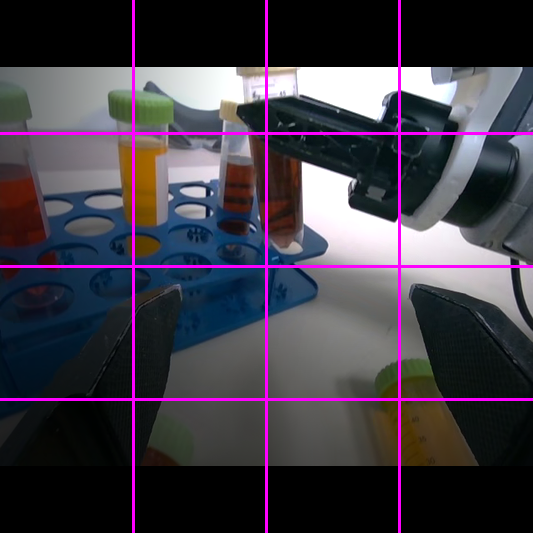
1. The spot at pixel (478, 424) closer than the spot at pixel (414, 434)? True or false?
true
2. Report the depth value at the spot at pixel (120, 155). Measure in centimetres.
18.4
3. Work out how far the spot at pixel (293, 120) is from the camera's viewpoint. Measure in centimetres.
14.5
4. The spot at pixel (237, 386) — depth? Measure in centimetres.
17.0
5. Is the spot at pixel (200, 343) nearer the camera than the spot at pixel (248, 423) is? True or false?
false
